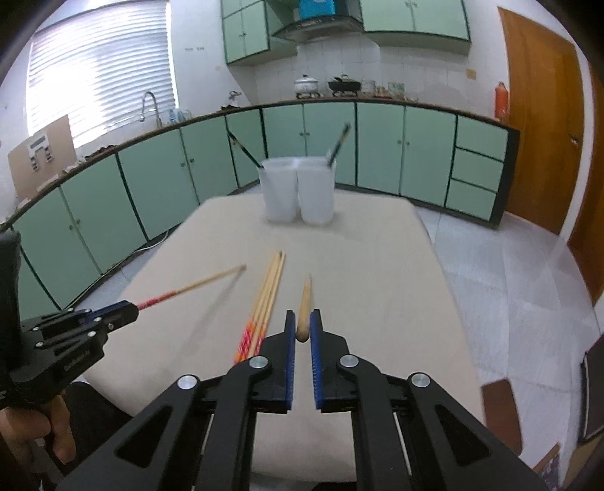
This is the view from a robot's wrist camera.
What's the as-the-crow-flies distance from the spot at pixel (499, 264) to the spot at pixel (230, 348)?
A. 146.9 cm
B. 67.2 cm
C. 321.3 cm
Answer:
A
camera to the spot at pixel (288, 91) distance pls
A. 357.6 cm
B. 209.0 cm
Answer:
B
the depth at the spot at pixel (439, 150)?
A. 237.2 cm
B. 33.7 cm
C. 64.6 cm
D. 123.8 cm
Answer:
D
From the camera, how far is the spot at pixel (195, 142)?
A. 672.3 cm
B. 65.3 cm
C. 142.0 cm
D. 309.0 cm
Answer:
C
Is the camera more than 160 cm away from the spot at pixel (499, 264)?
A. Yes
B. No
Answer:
B
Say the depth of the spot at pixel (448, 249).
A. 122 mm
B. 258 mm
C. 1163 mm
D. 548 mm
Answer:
C
